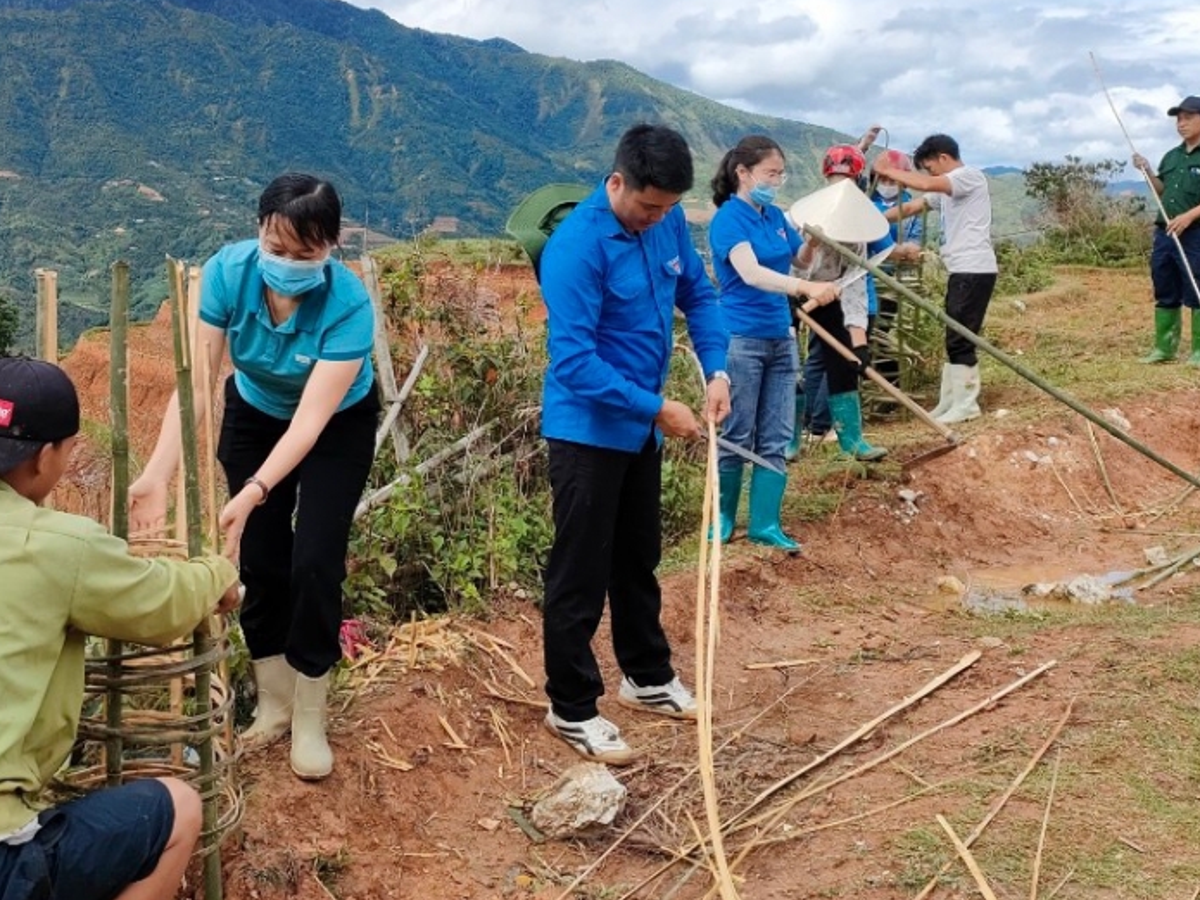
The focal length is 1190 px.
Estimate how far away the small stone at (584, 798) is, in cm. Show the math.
Edges: (609, 769), (546, 836)
Real size: about 27.6 cm
Size in pixels = sqrt((609 - 546)^2 + (836 - 769)^2) = 92 px
Depth = focal length * real size / size in pixels = 1190 * 27.6 / 92 = 357.0 cm
